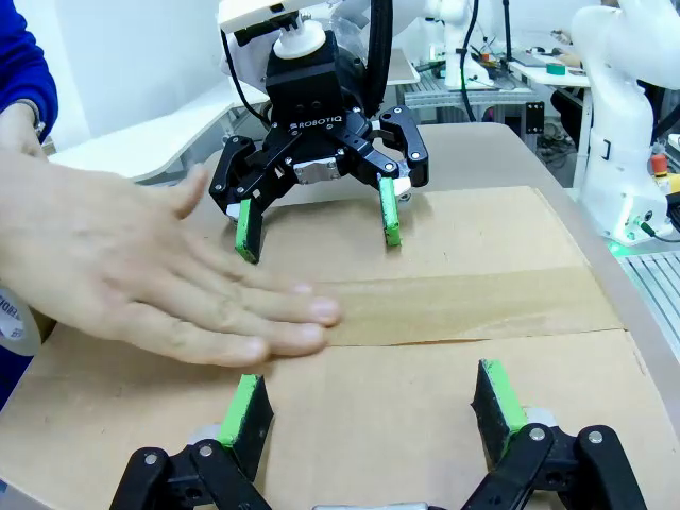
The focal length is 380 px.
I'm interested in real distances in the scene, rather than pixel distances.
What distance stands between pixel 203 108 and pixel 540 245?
1227mm

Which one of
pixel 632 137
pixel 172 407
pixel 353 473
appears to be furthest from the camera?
pixel 632 137

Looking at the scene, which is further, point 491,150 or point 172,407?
point 491,150

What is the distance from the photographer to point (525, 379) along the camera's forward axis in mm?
151

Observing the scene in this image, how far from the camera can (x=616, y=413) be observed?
12.7cm

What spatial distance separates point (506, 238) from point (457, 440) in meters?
0.141

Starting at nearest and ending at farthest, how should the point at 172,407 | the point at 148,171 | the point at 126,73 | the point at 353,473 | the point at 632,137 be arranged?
the point at 353,473, the point at 172,407, the point at 632,137, the point at 148,171, the point at 126,73

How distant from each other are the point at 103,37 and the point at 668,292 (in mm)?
2244

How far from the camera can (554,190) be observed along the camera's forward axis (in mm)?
457

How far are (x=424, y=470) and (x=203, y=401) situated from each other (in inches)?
4.15

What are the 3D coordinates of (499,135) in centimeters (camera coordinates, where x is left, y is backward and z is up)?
(-27.1, -61.7, 24.7)

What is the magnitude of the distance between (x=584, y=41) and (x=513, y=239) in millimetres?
504

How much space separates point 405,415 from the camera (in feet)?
0.490

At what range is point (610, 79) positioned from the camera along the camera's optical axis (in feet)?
1.468

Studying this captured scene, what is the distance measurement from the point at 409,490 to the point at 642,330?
28.1 centimetres

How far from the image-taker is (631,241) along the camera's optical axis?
545 millimetres

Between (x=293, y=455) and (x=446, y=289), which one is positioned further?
(x=446, y=289)

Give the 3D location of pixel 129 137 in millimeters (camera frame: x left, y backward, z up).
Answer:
(716, -1066, 448)

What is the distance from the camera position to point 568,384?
0.144 metres

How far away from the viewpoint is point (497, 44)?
2.085m

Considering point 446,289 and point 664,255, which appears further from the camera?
point 664,255

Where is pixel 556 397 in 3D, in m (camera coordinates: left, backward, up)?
(-0.089, -0.141, -0.053)

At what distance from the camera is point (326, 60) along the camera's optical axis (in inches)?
8.82
